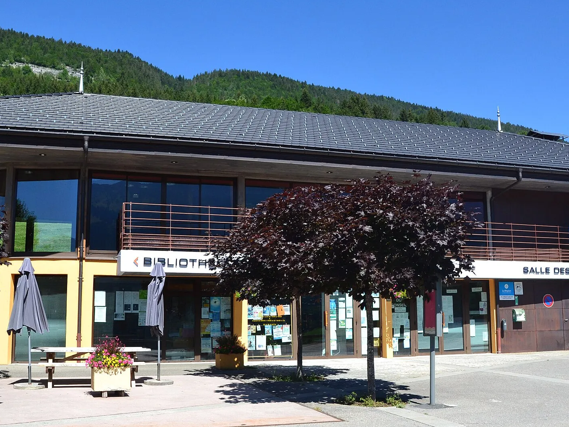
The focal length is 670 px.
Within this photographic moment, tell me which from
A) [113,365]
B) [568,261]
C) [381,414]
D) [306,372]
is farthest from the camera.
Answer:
[568,261]

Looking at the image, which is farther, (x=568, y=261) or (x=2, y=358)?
(x=568, y=261)

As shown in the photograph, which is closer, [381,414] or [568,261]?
[381,414]

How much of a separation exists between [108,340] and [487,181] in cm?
1331

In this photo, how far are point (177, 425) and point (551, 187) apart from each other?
1787cm

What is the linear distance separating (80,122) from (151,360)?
23.1 ft

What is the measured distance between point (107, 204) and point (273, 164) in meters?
4.94

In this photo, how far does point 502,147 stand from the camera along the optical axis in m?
25.9

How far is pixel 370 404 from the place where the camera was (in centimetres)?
1201

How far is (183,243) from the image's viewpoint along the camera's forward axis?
19.5 m

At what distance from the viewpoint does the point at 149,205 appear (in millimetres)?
19513

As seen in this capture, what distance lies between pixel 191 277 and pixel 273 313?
2.78 m

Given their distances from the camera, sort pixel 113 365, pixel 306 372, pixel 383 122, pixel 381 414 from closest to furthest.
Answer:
1. pixel 381 414
2. pixel 113 365
3. pixel 306 372
4. pixel 383 122

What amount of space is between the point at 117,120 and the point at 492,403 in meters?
13.4

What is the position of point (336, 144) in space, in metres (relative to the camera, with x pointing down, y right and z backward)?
(-2.16, 1.61, -21.03)

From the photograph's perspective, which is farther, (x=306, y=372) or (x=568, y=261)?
(x=568, y=261)

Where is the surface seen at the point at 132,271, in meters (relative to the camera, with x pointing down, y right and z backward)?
(1.53, -4.03, -17.81)

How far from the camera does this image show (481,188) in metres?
23.3

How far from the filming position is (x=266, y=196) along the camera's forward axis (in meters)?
20.9

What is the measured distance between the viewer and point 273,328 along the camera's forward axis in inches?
798

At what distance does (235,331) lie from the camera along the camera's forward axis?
1964cm

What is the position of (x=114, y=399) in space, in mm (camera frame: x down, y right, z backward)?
(3588, -3285, -12940)

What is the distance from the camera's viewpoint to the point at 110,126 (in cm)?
1909
